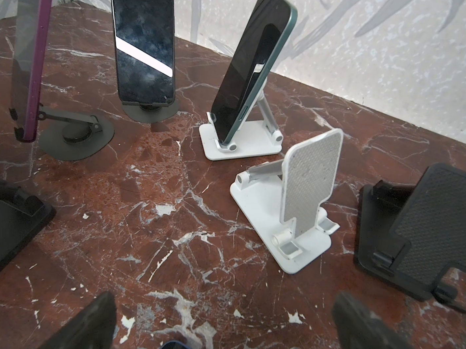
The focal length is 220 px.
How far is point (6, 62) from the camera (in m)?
0.373
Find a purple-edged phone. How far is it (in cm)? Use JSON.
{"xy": [27, 87], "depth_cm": 20.7}
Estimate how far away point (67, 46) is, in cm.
42.9
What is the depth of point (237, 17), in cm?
47.3
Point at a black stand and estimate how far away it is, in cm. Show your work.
Position in the image: (433, 226)
Edges: (407, 294), (457, 168)
Span in pixels = √((457 - 407)² + (294 - 168)²) = 136 px
True span ≈ 11.4 cm
Depth = focal length × true span / span in pixels = 220 × 11.4 / 136 = 18.4 cm
